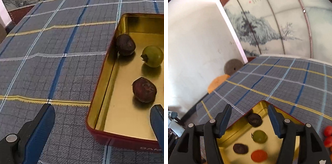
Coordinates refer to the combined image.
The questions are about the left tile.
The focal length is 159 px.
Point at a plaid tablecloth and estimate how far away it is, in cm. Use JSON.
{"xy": [54, 49], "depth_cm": 34.1}
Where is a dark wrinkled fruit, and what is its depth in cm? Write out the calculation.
Pixel: (125, 44)
Endpoints: (121, 35), (130, 55)
Size in the image = sqrt((130 - 121)**2 + (55 - 35)**2) = 22 px
Physical size ~ 4.0 cm
Distance = focal length * physical size / size in the image = 159 * 4.0 / 22 = 28.9 cm
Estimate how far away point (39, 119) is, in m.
0.09
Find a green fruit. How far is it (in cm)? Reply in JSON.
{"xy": [152, 56], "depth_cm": 24.1}
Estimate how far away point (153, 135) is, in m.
0.18
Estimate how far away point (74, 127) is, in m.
0.21
